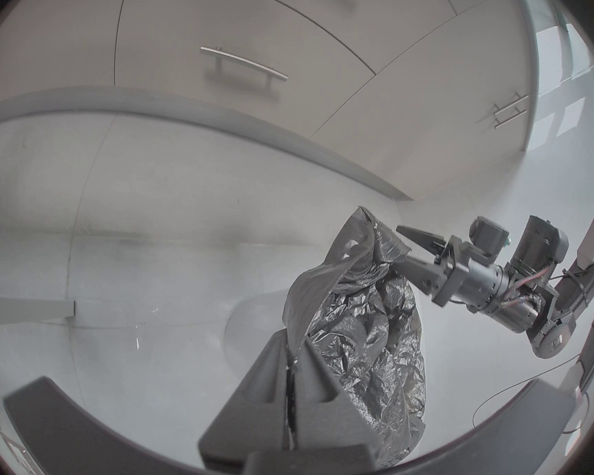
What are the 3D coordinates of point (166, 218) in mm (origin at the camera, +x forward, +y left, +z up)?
(275, 236, 35)

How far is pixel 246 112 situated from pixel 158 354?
477 millimetres

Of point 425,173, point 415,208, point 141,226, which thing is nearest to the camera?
point 141,226

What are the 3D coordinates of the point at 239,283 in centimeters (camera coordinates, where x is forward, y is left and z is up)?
(32.4, 11.0, -8.9)

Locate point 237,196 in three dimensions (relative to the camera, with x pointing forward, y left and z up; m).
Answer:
(0.380, 0.132, 0.091)

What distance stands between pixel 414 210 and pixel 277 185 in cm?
82.2

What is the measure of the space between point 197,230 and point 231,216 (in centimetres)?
7.8

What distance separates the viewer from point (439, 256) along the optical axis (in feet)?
0.686

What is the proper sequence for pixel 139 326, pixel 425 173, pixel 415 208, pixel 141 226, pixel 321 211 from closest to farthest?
pixel 139 326
pixel 141 226
pixel 321 211
pixel 425 173
pixel 415 208

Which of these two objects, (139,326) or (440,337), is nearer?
(139,326)

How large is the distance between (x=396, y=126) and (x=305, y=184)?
30.8 cm

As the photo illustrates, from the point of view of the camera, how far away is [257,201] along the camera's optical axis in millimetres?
409

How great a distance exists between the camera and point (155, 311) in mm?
221

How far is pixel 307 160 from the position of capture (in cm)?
58.6

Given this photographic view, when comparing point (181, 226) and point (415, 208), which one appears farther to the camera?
point (415, 208)

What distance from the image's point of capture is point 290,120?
14.39 inches

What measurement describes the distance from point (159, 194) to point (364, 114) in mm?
478

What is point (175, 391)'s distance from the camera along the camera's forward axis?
0.622ft

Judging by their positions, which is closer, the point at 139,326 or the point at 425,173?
the point at 139,326

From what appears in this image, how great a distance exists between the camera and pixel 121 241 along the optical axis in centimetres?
21.7

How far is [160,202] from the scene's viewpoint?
276mm

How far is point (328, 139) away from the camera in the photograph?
0.438 meters

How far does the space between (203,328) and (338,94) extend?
518mm
